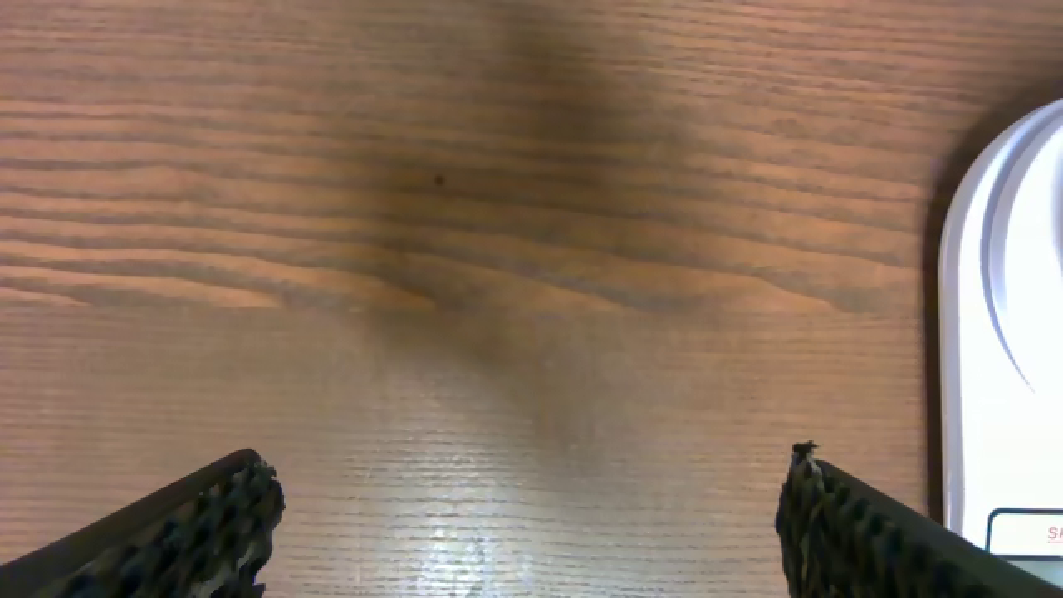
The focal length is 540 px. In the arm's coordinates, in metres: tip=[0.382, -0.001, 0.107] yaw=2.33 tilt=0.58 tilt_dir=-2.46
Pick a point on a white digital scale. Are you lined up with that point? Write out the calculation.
White digital scale: pixel (1002, 243)
Spot straight below the gripper: (516, 421)
Gap right in the picture ≈ 0.174 m
Gap up in the picture ≈ 0.067 m
Picture right, in the arm's axes = (cos(yaw), sin(yaw)) = (cos(2.33), sin(2.33)) = (-0.688, 0.725)
Picture up, in the arm's axes = (-sin(yaw), cos(yaw)) = (-0.725, -0.688)
Move = gap right · picture right + gap up · picture up = 0.174 · (-0.688, 0.725) + 0.067 · (-0.725, -0.688) = (-0.168, 0.080) m
New position = tip + move = (0.382, -0.001) + (-0.168, 0.080) = (0.214, 0.079) m
Distance to move = √((-0.168)² + 0.080²) = 0.186 m
Lined up (within 0.02 m)? 0.186 ≥ 0.02, so no
